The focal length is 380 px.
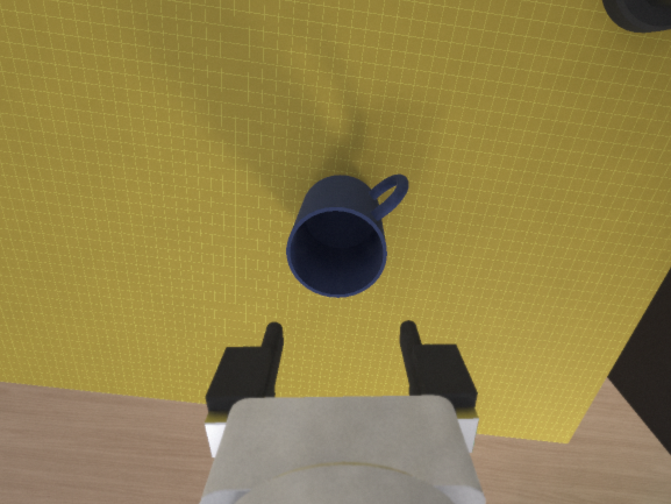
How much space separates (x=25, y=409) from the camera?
5.199ft

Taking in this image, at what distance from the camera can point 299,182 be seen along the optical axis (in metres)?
0.373

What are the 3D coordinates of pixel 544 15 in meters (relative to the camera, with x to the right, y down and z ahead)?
(0.170, -0.191, 0.303)

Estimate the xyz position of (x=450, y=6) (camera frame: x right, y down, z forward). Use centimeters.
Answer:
(9.3, -19.8, 30.3)

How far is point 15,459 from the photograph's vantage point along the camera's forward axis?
173.1cm

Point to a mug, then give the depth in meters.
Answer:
(341, 238), 0.392 meters

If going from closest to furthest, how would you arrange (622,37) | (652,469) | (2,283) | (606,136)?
(622,37)
(606,136)
(2,283)
(652,469)

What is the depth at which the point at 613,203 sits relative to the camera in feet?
1.201

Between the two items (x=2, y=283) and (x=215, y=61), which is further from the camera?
(x=2, y=283)

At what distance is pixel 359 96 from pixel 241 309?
0.266 metres

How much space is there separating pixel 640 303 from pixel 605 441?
153.9cm

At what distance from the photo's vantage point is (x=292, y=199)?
1.250ft

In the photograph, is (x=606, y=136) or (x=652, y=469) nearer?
(x=606, y=136)

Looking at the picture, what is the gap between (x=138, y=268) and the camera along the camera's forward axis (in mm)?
425

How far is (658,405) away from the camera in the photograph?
561 millimetres

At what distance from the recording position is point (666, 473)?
1592 millimetres

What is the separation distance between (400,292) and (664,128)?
289mm

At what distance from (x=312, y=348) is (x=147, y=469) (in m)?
1.742
